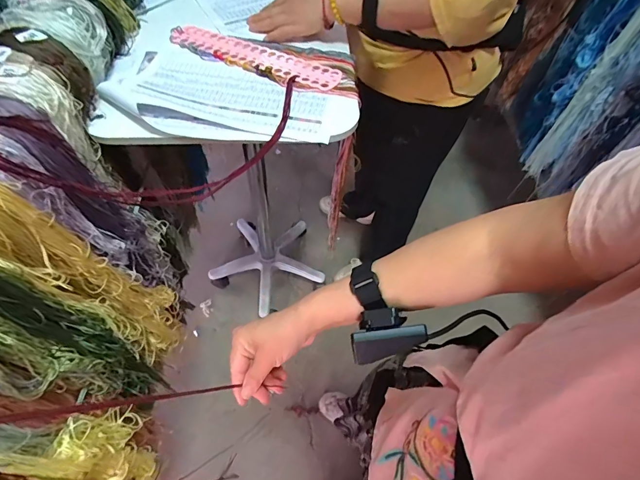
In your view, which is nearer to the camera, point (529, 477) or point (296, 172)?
point (529, 477)

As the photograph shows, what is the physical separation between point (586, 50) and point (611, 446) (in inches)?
42.58

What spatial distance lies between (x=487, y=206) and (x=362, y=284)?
1.377 meters

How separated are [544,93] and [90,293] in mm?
1207

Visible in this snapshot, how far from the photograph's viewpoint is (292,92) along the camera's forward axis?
1.789 feet

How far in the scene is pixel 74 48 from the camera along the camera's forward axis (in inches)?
18.44

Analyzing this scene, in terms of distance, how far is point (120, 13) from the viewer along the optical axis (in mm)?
566

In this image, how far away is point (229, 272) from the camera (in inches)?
51.53

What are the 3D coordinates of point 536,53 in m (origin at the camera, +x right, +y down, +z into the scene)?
(0.627, -0.541, 1.087)

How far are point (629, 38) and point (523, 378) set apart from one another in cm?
103.4

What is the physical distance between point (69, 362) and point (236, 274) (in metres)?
0.919

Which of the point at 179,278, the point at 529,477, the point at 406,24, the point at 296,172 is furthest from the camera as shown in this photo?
the point at 296,172

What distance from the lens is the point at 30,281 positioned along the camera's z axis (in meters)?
0.365

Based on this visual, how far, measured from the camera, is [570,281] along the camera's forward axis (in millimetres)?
287

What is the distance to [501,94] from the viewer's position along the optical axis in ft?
4.101

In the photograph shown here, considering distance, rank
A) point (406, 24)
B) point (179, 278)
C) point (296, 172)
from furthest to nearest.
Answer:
point (296, 172) > point (179, 278) > point (406, 24)

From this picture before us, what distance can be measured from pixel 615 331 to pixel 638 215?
0.243ft

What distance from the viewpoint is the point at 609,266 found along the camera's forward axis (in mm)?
240

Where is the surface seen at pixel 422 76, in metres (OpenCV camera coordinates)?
(0.200, -0.320, 0.735)

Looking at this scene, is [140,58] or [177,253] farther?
[177,253]

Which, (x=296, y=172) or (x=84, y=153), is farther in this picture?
(x=296, y=172)

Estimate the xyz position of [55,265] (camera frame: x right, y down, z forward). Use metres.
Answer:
(-0.283, 0.027, 0.402)

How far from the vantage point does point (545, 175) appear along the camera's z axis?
44.65 inches
